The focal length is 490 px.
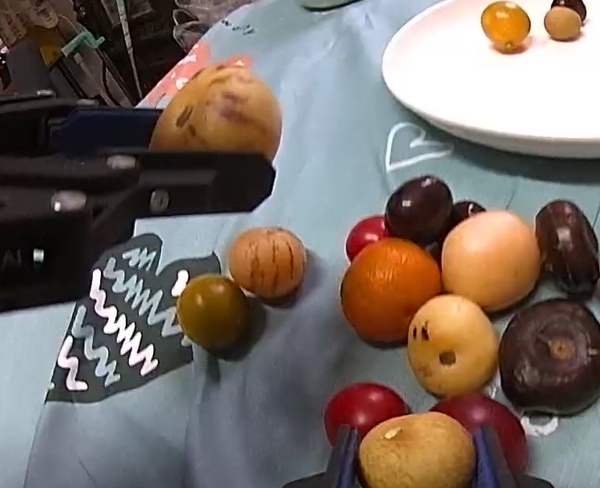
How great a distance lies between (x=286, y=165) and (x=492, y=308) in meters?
0.196

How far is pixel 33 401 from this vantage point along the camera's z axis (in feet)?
1.015

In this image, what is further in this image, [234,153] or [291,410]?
[291,410]

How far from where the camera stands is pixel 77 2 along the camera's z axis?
173.0cm

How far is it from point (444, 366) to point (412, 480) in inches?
3.35

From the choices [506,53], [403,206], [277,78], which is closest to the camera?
[403,206]

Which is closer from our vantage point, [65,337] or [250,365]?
[250,365]

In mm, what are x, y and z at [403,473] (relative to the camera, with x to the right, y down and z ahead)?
(21, 49, 95)

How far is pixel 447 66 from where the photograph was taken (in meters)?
0.340

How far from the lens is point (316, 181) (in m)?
0.317

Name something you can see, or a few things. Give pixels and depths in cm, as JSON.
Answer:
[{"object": "small tan fruit", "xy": [416, 461], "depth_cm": 9.5}]

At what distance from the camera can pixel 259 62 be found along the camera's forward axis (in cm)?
49.4

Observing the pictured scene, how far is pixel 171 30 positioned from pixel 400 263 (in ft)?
5.350

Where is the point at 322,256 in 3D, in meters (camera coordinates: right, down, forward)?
(0.012, 0.007, 0.271)

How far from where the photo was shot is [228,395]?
0.776ft

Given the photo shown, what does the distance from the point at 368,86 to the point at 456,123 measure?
0.456ft

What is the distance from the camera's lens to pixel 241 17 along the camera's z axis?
603 millimetres

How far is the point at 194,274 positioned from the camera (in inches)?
12.12
